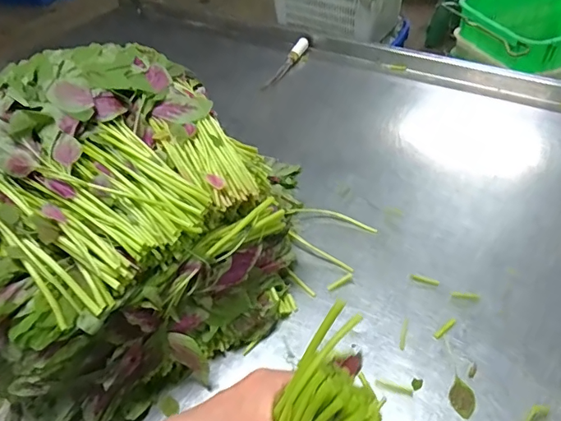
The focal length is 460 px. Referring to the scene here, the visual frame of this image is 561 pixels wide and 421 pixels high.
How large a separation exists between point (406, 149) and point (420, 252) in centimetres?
23.2

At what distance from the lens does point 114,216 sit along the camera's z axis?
1.595 ft

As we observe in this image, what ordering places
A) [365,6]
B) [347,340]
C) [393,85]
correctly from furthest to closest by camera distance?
[365,6] > [393,85] > [347,340]

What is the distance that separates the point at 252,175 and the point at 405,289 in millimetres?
258

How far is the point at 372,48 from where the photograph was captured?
105.7 centimetres

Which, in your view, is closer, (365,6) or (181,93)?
(181,93)

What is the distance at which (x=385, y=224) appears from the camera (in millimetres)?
708

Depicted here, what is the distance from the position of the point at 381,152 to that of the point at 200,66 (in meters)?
0.591

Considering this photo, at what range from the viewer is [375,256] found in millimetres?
672

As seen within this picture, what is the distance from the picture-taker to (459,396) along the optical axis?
508mm

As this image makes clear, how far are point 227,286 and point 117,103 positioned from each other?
259 mm

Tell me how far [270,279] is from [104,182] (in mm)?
238

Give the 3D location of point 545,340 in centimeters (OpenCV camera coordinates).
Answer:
(32.5, 15.8, 54.5)

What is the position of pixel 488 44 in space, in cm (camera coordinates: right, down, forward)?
(68.4, -54.5, 148.0)

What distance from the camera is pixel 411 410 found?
20.04 inches

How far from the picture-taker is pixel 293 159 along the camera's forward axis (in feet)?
2.718

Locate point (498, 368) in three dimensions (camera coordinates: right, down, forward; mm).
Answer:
(256, 186, 528)

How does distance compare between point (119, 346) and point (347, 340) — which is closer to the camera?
point (119, 346)

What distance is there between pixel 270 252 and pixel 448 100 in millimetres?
553

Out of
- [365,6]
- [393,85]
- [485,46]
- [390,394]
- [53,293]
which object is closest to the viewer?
[53,293]

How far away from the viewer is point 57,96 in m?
0.562

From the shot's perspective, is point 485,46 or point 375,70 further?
point 485,46

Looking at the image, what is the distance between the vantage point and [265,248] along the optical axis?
59.3 cm
